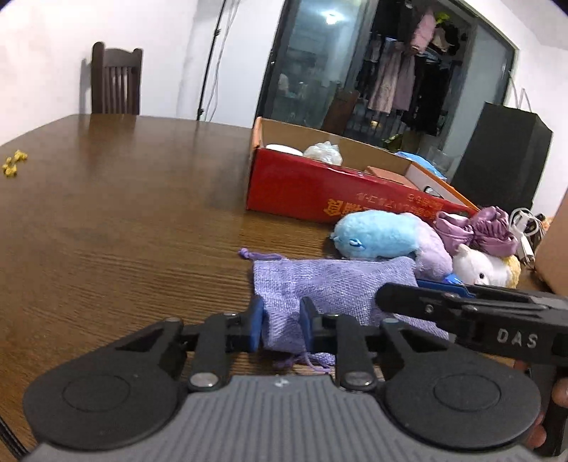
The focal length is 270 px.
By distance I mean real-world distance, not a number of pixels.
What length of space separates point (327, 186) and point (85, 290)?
0.779ft

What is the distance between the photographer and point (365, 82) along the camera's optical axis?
2.872 m

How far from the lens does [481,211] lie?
0.866 ft

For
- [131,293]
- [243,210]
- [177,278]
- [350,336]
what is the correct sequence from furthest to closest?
[243,210]
[177,278]
[131,293]
[350,336]

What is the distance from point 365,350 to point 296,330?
0.075 metres

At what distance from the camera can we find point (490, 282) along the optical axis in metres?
0.220

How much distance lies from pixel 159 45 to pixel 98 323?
1.483 metres

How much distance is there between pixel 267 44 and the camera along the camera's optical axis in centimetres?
147.5

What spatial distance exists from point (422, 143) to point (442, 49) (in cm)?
138.4

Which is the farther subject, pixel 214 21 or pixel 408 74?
pixel 408 74

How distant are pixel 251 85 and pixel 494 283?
1854 mm

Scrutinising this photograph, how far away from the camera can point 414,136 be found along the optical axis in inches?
128.17

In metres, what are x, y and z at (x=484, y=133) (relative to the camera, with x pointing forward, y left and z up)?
(0.555, -0.574, 0.300)

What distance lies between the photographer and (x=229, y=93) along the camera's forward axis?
1642mm

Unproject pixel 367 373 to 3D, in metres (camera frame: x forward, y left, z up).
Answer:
(0.061, -0.022, -0.035)

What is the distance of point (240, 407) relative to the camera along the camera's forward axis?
4.9cm

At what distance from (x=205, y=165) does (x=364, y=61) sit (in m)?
3.241

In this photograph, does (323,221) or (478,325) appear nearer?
(478,325)

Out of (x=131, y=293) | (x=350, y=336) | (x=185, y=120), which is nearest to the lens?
(x=350, y=336)

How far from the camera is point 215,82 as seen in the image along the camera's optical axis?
1573 mm

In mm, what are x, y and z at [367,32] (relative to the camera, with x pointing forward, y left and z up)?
(1523, -650, 1582)

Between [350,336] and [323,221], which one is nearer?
[350,336]

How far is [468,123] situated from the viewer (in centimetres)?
191.9
